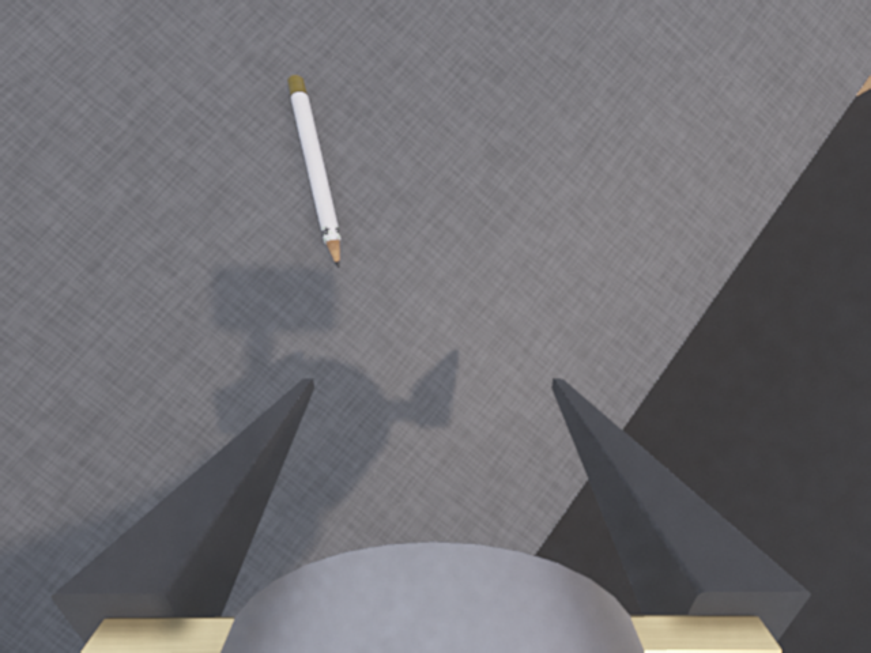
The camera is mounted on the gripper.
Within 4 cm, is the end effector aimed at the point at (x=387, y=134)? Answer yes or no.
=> No
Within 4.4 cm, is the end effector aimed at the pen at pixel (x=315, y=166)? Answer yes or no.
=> No
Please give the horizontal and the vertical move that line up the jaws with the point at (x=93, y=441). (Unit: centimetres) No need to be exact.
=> 20 cm to the left, 7 cm down
